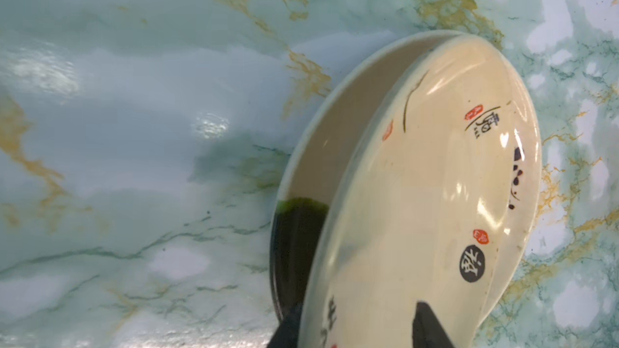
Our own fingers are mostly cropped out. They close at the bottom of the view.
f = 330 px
fingertip distance (the cream plate located at 431,216): 6 cm.
